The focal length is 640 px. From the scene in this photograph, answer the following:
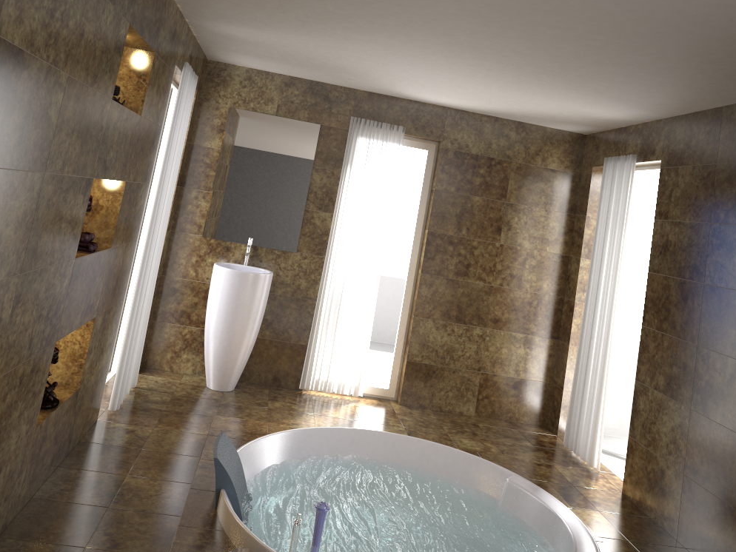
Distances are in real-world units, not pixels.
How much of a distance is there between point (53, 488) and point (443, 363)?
3.15 meters

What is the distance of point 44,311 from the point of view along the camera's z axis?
2.62 m

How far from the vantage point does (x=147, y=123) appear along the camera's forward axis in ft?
11.6

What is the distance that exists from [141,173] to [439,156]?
2.61 meters

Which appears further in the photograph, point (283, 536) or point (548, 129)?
point (548, 129)

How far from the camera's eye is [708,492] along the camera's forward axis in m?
3.76

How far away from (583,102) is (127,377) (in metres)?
3.57

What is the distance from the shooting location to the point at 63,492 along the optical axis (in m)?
3.21

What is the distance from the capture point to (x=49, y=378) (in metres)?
3.46

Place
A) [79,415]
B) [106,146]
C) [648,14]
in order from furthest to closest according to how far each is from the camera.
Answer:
[79,415] → [106,146] → [648,14]

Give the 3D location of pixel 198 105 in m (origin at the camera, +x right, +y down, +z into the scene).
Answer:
(-1.40, -1.38, 5.08)

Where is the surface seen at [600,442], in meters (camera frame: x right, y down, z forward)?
(1.62, 1.12, 4.84)

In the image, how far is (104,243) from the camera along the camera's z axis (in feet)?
11.2

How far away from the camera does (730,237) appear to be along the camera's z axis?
3.66 meters

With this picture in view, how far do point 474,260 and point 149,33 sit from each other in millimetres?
3348

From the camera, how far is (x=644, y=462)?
4.35m

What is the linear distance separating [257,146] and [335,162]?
0.66 metres

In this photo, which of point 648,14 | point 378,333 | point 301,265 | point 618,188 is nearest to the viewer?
point 648,14

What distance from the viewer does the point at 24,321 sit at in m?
2.42

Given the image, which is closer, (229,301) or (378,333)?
(229,301)

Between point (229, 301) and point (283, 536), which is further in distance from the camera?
point (229, 301)

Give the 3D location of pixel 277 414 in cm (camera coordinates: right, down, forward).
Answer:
(-64, 93, 481)

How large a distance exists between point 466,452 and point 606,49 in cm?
245
